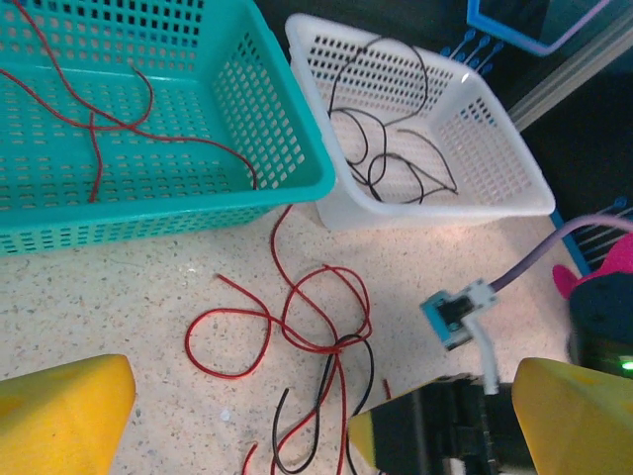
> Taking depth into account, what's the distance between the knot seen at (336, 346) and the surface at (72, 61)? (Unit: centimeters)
37.3 centimeters.
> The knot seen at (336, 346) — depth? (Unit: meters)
0.355 meters.
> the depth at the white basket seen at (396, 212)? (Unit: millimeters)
344 millimeters.
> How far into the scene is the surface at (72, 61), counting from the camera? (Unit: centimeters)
37.0 centimeters.
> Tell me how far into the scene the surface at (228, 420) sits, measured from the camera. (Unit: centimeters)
29.8 centimeters.
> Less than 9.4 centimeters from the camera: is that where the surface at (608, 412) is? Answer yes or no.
Yes.
